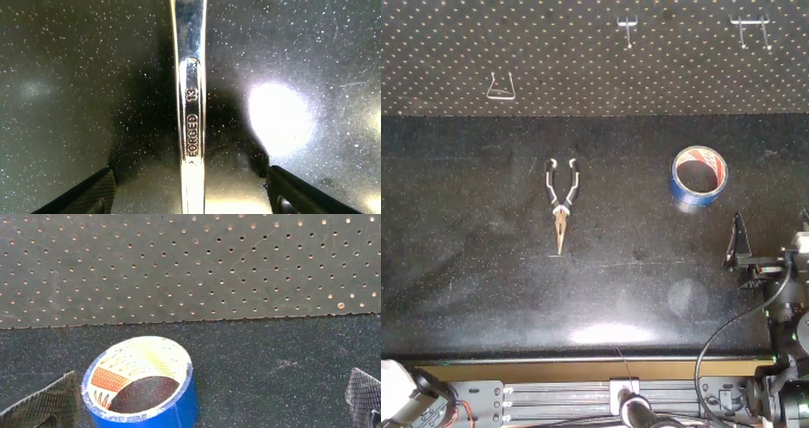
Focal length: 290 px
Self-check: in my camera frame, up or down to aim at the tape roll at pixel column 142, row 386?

down

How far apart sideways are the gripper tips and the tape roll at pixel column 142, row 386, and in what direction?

0.077m to the left

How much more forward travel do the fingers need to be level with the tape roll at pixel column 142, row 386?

about 0.140m

